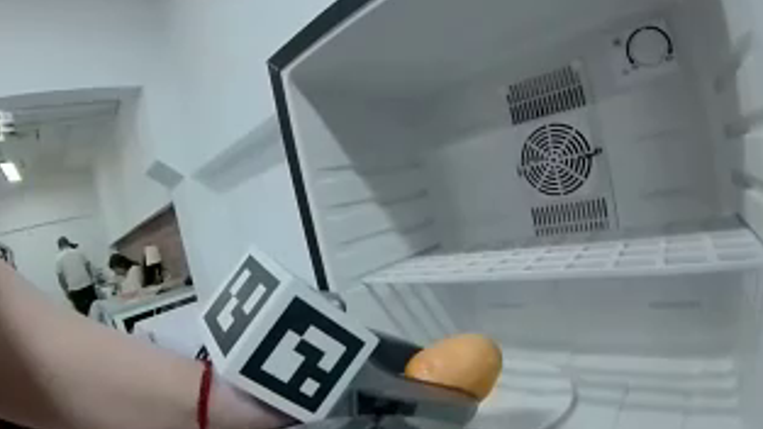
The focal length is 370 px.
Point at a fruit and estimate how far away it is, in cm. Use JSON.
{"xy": [454, 366], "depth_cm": 27.8}
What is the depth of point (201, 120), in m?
1.970
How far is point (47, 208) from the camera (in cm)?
373.2
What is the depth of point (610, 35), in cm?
31.1
